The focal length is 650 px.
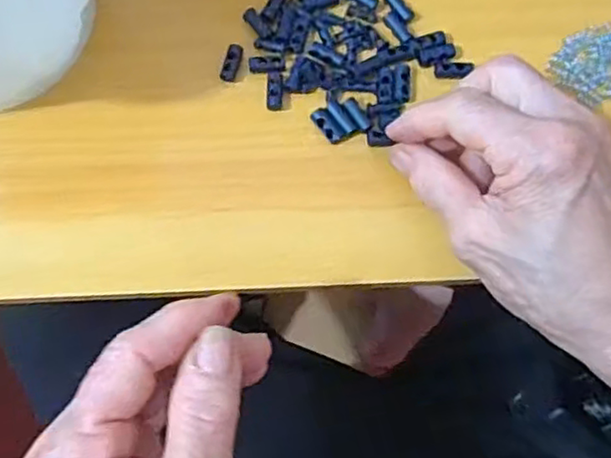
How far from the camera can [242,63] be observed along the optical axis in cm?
32.5

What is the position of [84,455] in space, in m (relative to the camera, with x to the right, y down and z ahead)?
(-0.065, 0.066, 0.189)

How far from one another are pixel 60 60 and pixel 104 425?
0.188 meters

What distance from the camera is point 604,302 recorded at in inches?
10.04

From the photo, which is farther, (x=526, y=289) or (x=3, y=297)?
(x=3, y=297)

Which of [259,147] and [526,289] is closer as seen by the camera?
[526,289]

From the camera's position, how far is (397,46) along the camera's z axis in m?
0.333

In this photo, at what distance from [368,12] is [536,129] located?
126mm

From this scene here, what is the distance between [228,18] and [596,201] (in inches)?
7.73

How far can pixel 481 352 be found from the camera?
38.7 cm

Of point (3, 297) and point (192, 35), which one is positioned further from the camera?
point (192, 35)

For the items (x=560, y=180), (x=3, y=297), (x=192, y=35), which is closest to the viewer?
(x=560, y=180)

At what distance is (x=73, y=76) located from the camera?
1.067 feet

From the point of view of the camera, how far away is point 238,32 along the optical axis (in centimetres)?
33.1

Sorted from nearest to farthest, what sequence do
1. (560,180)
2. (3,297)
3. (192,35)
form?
(560,180)
(3,297)
(192,35)

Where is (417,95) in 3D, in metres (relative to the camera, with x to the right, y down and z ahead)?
(0.055, -0.068, 0.332)

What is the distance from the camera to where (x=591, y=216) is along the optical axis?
0.251 metres

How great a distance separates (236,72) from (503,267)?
0.519ft

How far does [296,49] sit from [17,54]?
134 millimetres

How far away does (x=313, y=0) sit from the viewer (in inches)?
13.22

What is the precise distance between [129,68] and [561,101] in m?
0.205

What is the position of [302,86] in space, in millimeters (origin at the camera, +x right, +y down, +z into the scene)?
(-2, -72, 325)

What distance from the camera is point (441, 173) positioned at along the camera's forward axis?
0.961ft
